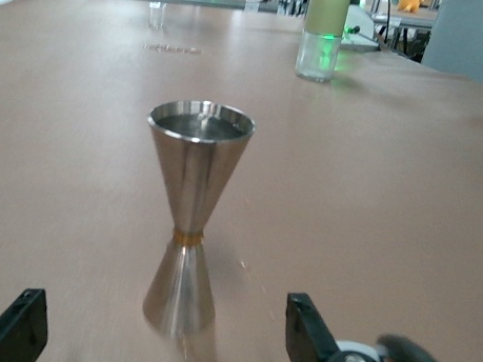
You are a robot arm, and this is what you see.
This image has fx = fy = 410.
How far is the jigger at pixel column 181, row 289 from the end of the gripper fingers?

0.063 metres

